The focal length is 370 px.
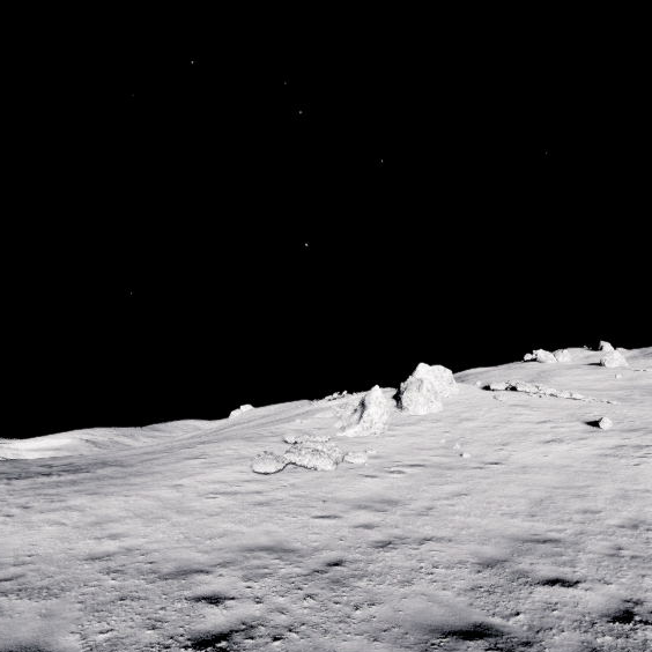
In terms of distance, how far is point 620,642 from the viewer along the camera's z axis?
14.7 feet

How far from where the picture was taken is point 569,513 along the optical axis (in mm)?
9077

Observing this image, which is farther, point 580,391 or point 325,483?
point 580,391

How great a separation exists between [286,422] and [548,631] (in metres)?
19.3

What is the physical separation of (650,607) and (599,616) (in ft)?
3.01

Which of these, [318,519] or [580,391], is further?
[580,391]

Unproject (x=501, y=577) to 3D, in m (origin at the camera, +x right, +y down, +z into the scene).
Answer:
(3.16, 4.56, 6.32)

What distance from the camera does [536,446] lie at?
49.6ft

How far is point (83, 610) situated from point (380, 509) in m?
6.89

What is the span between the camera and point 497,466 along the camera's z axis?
1344cm

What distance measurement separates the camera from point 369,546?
7701 mm

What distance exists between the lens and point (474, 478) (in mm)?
12257

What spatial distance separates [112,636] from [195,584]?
59.1 inches

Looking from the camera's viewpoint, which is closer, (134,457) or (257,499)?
(257,499)

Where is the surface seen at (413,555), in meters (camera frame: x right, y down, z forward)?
(1.79, 4.73, 7.25)

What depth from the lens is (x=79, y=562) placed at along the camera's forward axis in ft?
23.8

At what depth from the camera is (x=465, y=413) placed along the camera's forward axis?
20.8 meters

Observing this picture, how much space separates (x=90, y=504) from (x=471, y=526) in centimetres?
1058

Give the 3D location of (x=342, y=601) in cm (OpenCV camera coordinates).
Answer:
(27, 443, 566)

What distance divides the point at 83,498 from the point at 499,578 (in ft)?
38.4

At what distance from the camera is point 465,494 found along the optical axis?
10.8 metres

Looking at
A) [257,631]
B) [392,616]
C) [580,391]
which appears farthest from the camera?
[580,391]

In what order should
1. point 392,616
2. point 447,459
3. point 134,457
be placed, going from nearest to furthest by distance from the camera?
point 392,616, point 447,459, point 134,457
